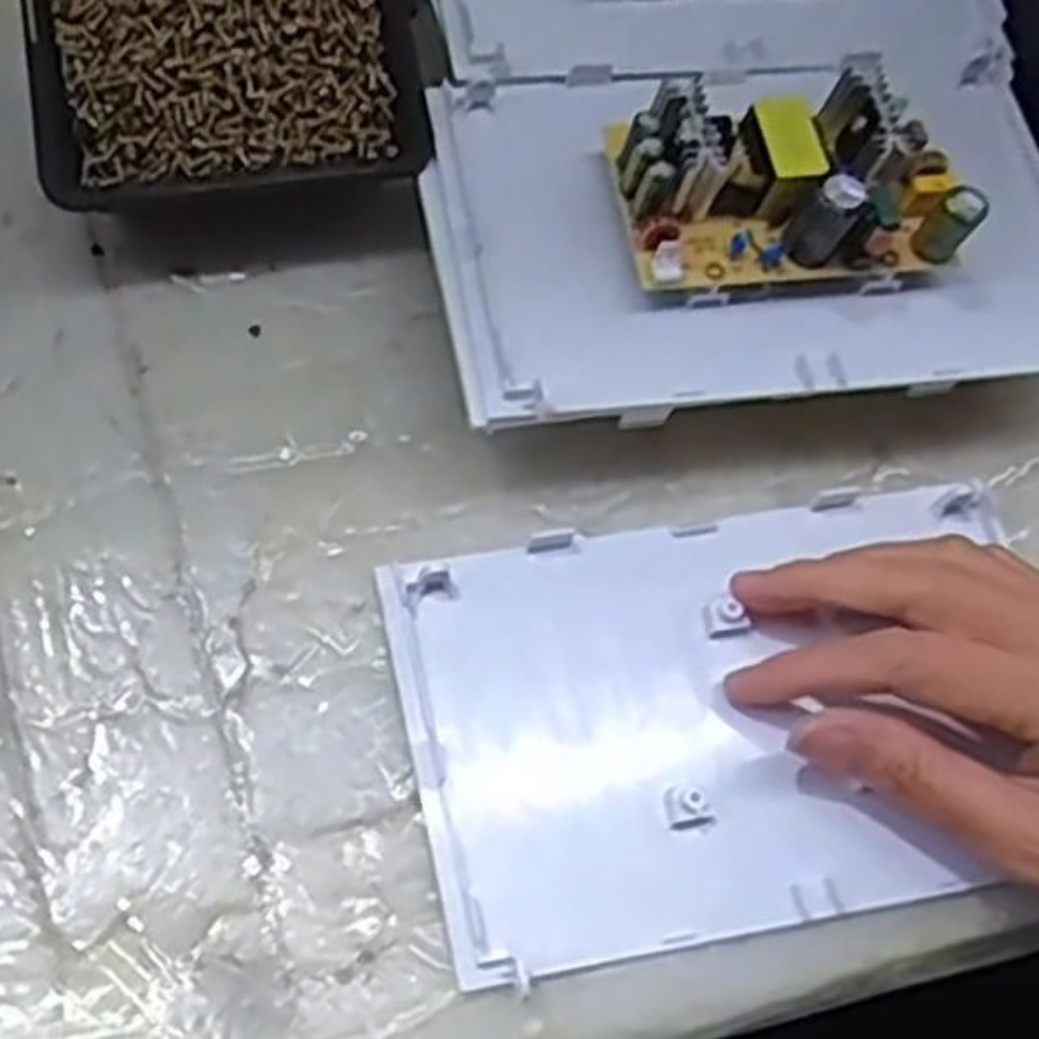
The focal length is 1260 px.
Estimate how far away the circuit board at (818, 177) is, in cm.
37.2
